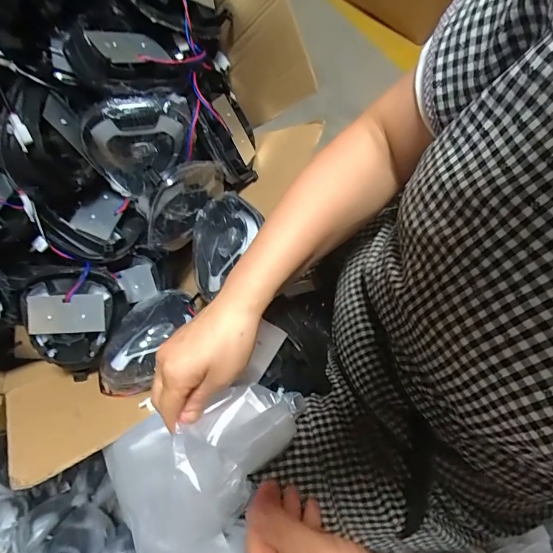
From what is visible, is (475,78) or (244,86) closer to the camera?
(475,78)

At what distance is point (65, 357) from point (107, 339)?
0.194 feet

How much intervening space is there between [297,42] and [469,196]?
0.405 metres

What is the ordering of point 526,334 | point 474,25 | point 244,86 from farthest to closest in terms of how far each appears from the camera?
point 244,86 → point 474,25 → point 526,334

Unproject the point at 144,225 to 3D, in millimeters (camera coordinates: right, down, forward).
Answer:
(-185, -72, 538)

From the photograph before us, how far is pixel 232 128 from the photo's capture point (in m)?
0.584

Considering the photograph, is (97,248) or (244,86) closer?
(97,248)

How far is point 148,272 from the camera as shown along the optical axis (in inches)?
22.84

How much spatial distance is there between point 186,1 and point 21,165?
11.74 inches

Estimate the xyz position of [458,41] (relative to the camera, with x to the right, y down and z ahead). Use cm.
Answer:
(12.6, -16.2, 26.6)

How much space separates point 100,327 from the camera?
517 millimetres

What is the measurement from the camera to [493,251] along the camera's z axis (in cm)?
22.8

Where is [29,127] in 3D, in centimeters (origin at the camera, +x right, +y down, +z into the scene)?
(-28.5, -17.2, 44.2)

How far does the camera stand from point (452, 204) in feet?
0.838

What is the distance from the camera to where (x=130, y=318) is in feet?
1.763

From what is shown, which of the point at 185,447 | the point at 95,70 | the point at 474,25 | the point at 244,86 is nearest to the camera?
the point at 474,25

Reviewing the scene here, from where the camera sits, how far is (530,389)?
21.1 cm

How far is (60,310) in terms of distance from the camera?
51.1cm

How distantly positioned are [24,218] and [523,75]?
1.895 ft

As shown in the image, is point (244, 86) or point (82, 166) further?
point (244, 86)

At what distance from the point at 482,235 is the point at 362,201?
0.139 metres

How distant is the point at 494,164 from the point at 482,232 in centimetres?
4.1

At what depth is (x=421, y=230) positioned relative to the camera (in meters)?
0.282
